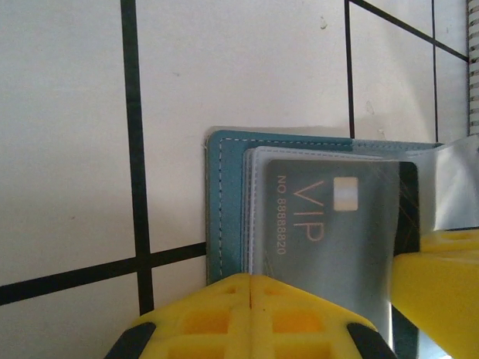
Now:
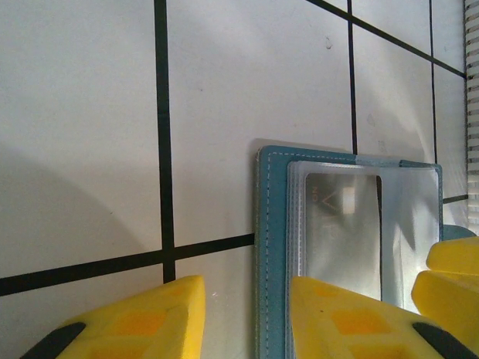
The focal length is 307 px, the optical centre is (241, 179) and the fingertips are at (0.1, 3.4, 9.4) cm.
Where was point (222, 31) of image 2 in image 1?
[201, 7]
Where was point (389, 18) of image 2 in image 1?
out of view
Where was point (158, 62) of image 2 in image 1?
[126, 41]
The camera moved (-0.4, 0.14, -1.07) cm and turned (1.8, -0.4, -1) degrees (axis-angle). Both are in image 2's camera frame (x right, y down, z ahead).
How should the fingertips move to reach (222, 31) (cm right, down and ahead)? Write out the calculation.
Match in image 1: (201, 7)
Lens distortion: small, but the shift is too small to rely on once the turn is undone
Depth ≈ 10.4 cm
Right of the camera = (x - centre x) × depth / focal length = (222 - 241) × 10.4 / 307 = -0.6 cm
Down from the camera = (y - centre y) × depth / focal length = (31 - 179) × 10.4 / 307 = -5.0 cm
Offset = (right, down, depth) - fingertips = (-0.6, -5.0, 10.4) - (0.1, 3.4, 9.4) = (-0.7, -8.4, 1.0) cm
Would closing now pinch that exact spot? no
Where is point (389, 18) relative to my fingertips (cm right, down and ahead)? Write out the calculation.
Match in image 1: out of view, so can't triangulate
Depth ≈ 17.5 cm
Right of the camera ≈ 8.6 cm
Down from the camera ≈ -9.3 cm
Offset = (right, down, depth) - fingertips = (8.6, -9.3, 17.5) - (0.1, 3.4, 9.4) = (8.5, -12.7, 8.1) cm
Would closing now pinch that exact spot? no
